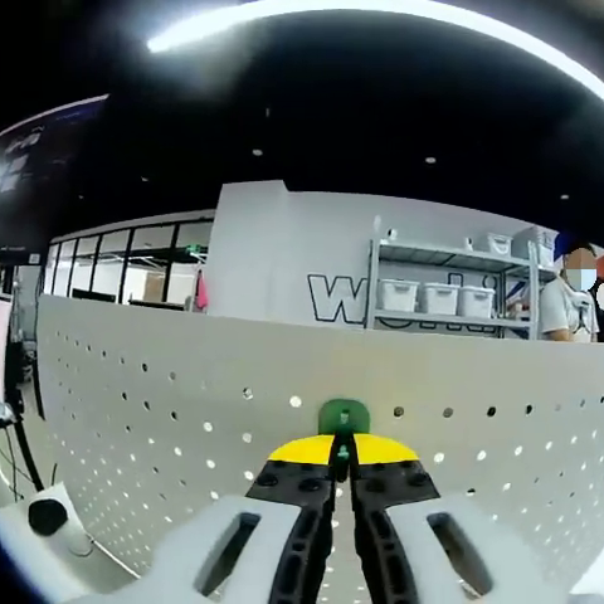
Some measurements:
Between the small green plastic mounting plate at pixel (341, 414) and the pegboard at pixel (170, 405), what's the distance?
About 102 millimetres.

